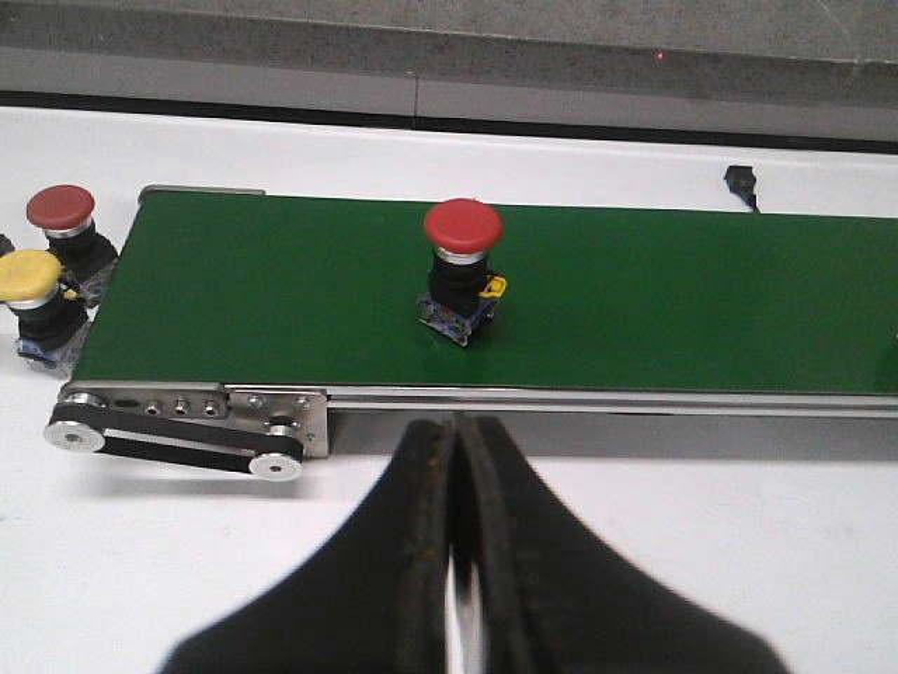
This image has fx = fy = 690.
Give me the width of the red button at (463, 225), please. I need it in centimetres. Tell me briefly.
It's about 3.7 centimeters across.

Kindly provide the distance between the red button at (463, 225) and the yellow button at (30, 273). I need it in centimetres. Tell me briefly.
Around 24.4 centimeters, point to point.

